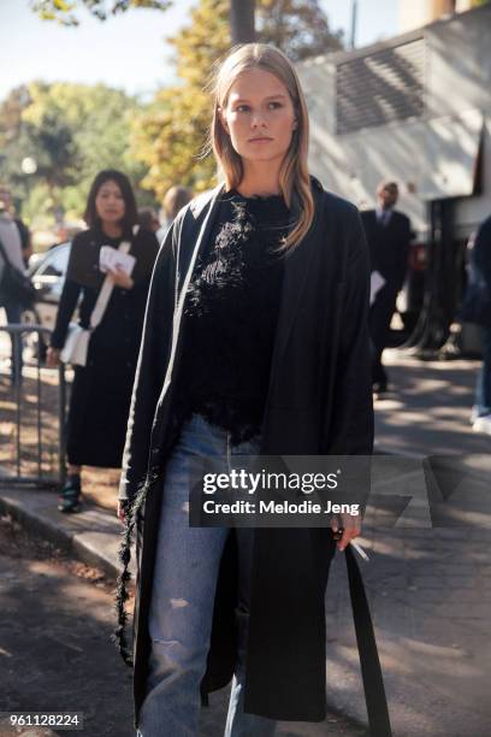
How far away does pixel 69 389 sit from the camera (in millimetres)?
10734

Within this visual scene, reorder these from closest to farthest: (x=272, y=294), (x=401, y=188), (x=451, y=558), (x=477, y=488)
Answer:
1. (x=272, y=294)
2. (x=451, y=558)
3. (x=477, y=488)
4. (x=401, y=188)

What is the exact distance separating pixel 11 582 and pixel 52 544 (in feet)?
2.04

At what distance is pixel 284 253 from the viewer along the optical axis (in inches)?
99.0

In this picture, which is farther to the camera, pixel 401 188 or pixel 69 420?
pixel 401 188

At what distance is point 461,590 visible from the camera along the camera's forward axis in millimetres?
4566

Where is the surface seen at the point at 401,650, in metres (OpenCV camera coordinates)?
(0.60, 1.08, 3.92)

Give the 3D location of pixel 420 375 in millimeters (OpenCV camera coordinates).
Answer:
(2090, 79, 12172)

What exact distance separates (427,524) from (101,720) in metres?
2.73

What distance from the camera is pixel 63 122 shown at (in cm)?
7312

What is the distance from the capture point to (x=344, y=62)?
1544 centimetres

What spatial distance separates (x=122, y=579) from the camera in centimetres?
276

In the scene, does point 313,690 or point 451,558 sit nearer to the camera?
point 313,690

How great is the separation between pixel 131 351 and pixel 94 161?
65.3 meters

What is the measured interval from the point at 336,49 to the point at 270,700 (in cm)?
3409

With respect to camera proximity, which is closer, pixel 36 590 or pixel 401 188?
pixel 36 590

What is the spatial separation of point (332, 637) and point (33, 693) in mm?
1213

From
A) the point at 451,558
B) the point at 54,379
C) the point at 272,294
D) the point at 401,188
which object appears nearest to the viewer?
the point at 272,294

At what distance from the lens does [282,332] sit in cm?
243

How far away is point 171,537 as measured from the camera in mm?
2537

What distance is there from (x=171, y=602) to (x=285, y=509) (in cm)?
36

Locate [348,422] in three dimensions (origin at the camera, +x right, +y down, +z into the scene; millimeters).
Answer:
(255, 133, 2523)

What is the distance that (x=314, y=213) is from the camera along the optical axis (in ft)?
8.34
